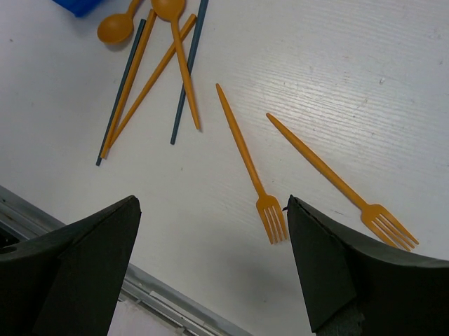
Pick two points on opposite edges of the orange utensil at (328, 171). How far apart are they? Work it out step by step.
Real size: about 18.2 cm
Opposite edges: (267, 114), (410, 249)
Size in pixels = sqrt((410 - 267)^2 + (249 - 114)^2) = 197 px
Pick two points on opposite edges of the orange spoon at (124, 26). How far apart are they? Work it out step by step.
Real size: about 3.0 cm
Opposite edges: (116, 14), (130, 34)
Size in pixels = sqrt((130 - 116)^2 + (34 - 14)^2) = 24 px
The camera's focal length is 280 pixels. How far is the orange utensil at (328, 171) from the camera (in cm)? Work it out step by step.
Distance = focal length * real size / size in pixels = 280 * 18.2 / 197 = 25.9 cm
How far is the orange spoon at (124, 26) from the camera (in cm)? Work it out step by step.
Distance = focal length * real size / size in pixels = 280 * 3.0 / 24 = 35.0 cm
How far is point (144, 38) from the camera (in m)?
0.323
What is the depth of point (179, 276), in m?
0.317
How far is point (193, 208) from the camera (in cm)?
31.0
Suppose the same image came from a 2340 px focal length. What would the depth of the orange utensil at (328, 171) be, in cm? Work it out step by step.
Distance = focal length * real size / size in pixels = 2340 * 18.2 / 197 = 216.2 cm
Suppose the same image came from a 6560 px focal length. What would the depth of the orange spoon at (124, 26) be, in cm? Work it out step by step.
Distance = focal length * real size / size in pixels = 6560 * 3.0 / 24 = 820.0 cm
